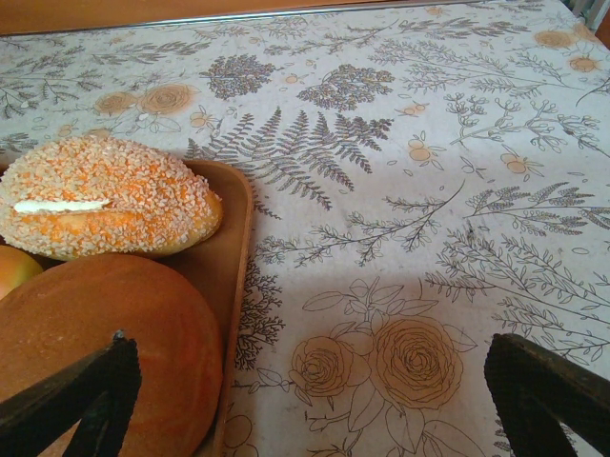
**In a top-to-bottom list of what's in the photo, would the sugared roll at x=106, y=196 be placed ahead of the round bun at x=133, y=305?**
yes

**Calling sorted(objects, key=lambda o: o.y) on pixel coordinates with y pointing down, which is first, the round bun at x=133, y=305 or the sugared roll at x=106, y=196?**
the sugared roll

